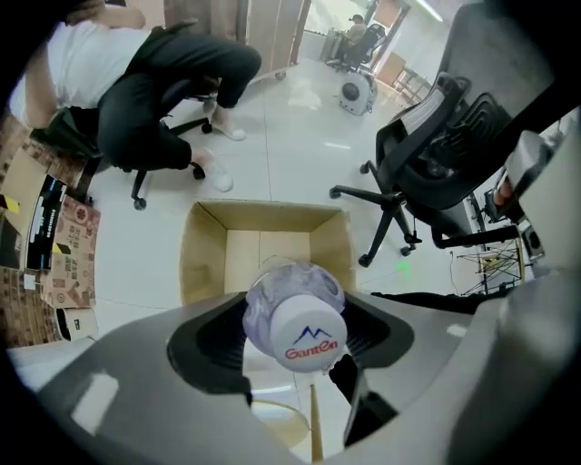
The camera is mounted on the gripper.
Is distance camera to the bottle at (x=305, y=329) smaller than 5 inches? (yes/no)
yes
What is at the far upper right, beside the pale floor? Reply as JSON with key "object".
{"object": "black office chair"}
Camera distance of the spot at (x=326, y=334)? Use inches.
2.6 inches
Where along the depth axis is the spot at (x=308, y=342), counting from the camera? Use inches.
2.6 inches
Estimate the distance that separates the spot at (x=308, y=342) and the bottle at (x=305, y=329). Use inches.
0.4 inches
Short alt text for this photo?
Gripper holding a bottle above a cardboard box
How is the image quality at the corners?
The corners are blacked out by the wide-angle lens's dark vignette.
